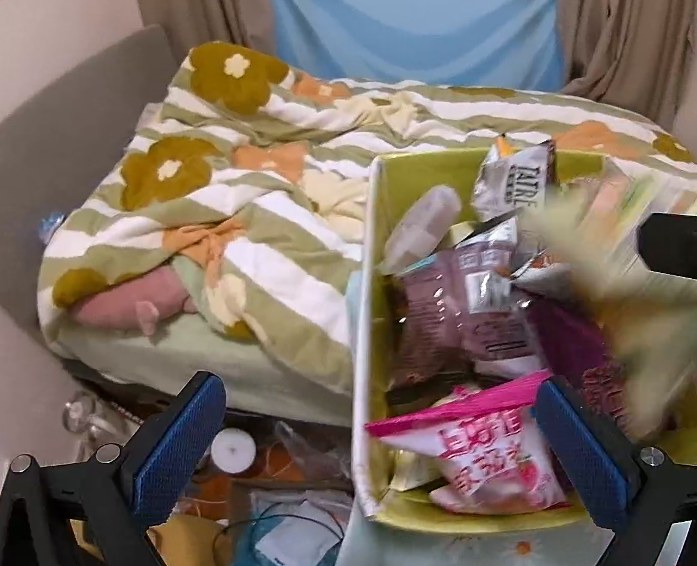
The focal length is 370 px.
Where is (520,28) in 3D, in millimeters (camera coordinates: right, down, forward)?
(669, -1039, 1081)

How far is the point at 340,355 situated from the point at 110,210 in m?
0.687

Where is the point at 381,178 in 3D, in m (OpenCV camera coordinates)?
(0.030, -0.096, 0.322)

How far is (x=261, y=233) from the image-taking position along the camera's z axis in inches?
26.51

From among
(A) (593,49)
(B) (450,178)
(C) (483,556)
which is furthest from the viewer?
(A) (593,49)

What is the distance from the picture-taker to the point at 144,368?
0.722m

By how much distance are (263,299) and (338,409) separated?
0.881 feet

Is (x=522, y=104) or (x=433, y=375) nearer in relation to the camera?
(x=433, y=375)

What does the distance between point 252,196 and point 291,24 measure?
98.0cm

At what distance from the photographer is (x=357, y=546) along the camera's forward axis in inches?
7.60

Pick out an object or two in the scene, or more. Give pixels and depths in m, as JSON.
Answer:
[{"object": "flowered striped quilt", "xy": [240, 192], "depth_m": 0.749}, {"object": "yellow-green box", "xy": [431, 168], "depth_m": 0.321}, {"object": "pink snack bag", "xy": [479, 455], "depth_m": 0.159}]

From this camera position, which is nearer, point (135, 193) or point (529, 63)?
point (135, 193)

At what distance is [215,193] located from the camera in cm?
73.8

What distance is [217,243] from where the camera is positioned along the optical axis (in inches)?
26.48

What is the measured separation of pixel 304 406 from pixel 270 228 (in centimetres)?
35.0

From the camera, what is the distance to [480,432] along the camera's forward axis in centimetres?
16.4

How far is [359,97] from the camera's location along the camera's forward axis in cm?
98.9

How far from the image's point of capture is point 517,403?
161 millimetres
